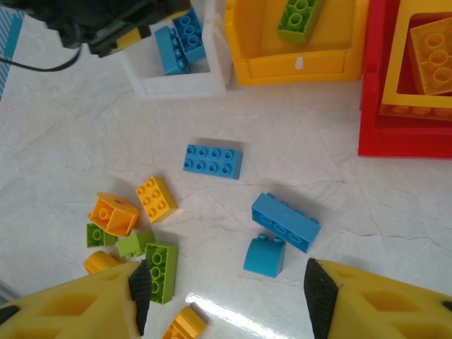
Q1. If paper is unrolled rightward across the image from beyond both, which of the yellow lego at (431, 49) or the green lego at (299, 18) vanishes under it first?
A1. the green lego

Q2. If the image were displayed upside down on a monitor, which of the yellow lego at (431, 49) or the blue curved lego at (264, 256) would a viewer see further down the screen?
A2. the yellow lego

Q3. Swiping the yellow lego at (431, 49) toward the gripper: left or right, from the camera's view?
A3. left

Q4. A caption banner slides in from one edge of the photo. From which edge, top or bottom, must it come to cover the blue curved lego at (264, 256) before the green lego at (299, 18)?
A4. bottom

